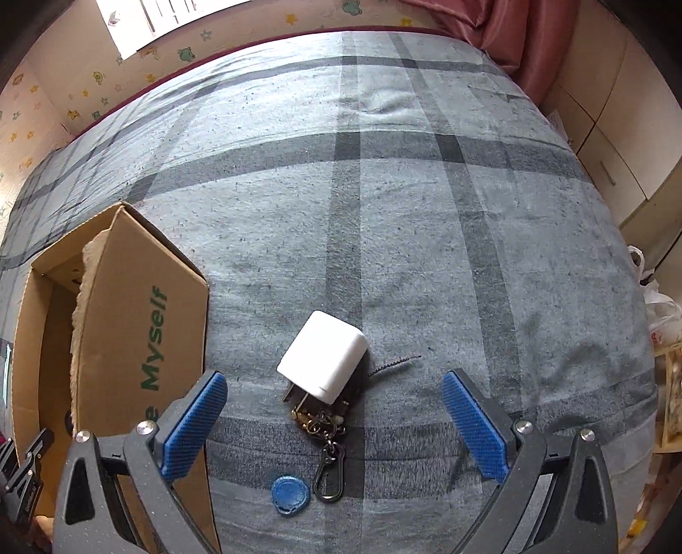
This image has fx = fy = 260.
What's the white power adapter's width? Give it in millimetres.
roughly 44 mm

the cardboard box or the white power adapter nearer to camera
the cardboard box

